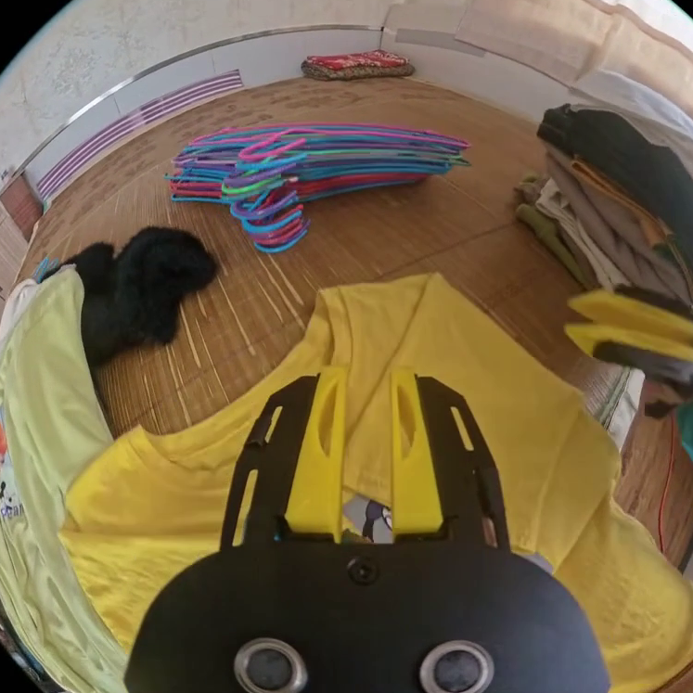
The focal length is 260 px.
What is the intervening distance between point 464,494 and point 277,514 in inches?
2.04

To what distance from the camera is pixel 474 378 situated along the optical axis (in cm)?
24.9

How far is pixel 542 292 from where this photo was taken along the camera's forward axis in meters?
0.33

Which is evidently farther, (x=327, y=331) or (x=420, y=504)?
(x=327, y=331)

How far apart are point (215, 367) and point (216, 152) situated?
375mm

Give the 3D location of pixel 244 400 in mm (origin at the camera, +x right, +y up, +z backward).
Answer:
(-106, -54, -258)

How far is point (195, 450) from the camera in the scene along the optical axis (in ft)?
0.76

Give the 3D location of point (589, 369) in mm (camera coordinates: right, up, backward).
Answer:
(334, -26, -261)

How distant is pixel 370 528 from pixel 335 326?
20.1 centimetres

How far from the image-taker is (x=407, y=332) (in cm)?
27.7

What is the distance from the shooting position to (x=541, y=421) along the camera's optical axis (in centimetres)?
21.6

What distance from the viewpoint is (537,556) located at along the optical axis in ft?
0.51

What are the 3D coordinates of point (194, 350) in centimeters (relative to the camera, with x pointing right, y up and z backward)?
(-18.5, -0.2, -29.0)

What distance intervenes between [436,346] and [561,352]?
191 millimetres

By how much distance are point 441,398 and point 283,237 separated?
324 mm

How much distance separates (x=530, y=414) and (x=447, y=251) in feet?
0.84

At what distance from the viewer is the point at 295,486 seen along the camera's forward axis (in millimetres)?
68

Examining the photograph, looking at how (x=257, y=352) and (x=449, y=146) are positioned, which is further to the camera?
(x=449, y=146)

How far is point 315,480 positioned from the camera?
0.07 metres

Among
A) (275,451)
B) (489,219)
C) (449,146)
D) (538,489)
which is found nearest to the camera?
(275,451)

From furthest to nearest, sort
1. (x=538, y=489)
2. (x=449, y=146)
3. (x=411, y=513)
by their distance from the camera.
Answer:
(x=449, y=146), (x=538, y=489), (x=411, y=513)

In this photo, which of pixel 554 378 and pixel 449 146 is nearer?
pixel 554 378

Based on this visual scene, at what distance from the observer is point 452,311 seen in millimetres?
290
